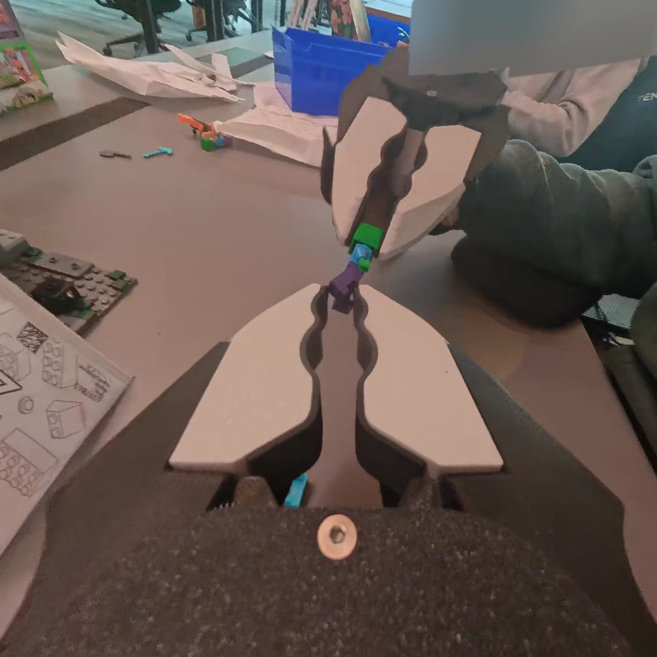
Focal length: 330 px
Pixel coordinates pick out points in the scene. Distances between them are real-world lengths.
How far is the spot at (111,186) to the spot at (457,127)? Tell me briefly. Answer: roughly 0.328m
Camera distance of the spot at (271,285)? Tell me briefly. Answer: Around 0.268m.
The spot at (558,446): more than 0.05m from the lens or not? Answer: yep
